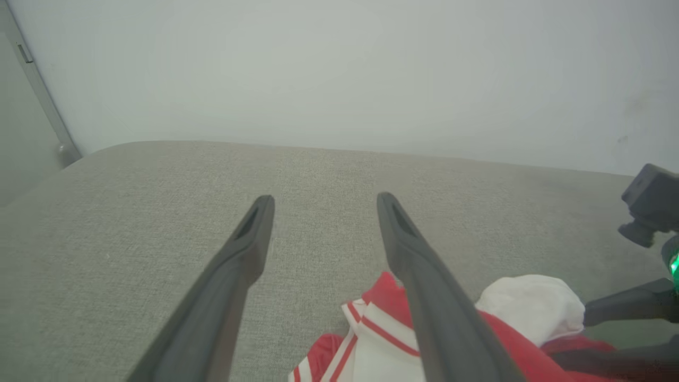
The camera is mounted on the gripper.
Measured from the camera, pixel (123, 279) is 20.7 cm away.
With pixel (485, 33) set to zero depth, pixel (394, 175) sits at -11.9 cm.
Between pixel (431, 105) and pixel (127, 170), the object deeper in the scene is pixel (431, 105).
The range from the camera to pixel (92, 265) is 21.6 cm.
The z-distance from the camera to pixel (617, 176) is 45.9 cm.
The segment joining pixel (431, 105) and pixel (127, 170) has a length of 56.3 cm.
